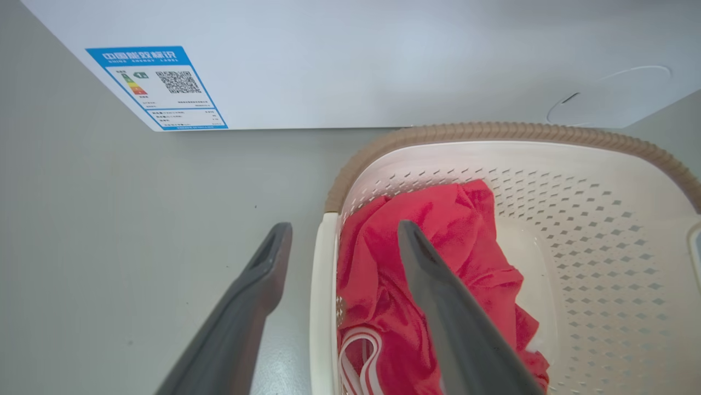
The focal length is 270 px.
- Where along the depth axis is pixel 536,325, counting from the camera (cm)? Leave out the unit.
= 21.6
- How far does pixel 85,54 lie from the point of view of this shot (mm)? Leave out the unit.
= 185
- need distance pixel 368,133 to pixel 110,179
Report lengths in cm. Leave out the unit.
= 30.3
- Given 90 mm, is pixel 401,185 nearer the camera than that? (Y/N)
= N.
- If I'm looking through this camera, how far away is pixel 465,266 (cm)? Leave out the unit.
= 20.4
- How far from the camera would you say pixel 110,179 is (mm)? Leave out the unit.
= 295
